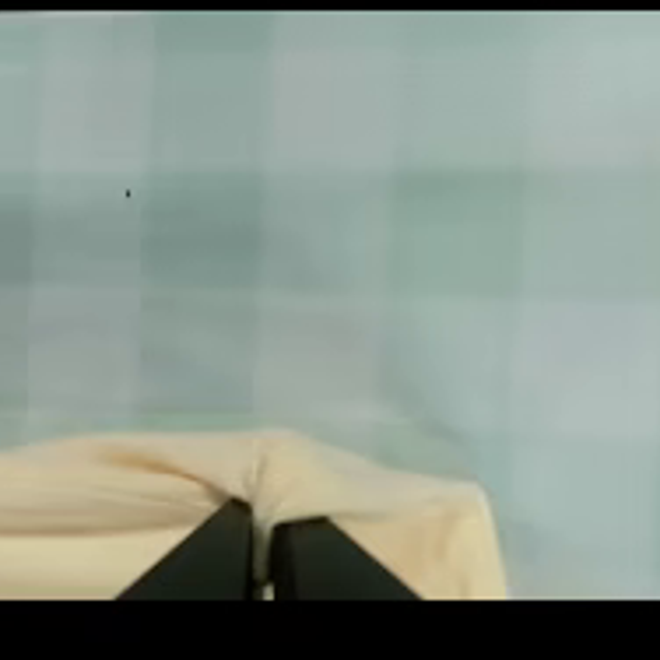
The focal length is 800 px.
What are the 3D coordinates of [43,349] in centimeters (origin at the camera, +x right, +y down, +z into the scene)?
(-9.5, 0.6, 26.1)

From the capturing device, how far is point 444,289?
24.4cm

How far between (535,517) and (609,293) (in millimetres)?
68

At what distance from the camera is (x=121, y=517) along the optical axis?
25.0 cm

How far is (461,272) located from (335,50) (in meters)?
0.080

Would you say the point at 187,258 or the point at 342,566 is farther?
the point at 187,258

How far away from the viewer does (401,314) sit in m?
0.245

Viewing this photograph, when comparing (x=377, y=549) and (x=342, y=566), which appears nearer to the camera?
(x=342, y=566)

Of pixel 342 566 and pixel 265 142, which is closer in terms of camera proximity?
pixel 342 566

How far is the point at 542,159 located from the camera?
0.793 feet

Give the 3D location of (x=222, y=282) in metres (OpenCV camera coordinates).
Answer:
(-0.034, -0.015, 0.253)

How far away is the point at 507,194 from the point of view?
24.3 centimetres

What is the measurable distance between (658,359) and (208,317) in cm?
13.2

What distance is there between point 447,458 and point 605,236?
7.8 centimetres

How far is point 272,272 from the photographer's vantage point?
0.251m

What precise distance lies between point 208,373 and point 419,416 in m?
0.067

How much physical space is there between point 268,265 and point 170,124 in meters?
0.056

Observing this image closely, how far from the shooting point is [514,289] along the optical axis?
9.48 inches

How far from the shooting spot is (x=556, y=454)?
0.237 meters

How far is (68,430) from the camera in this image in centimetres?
26.2

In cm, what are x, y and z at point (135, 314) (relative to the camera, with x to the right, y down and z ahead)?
(-6.3, -0.5, 25.7)
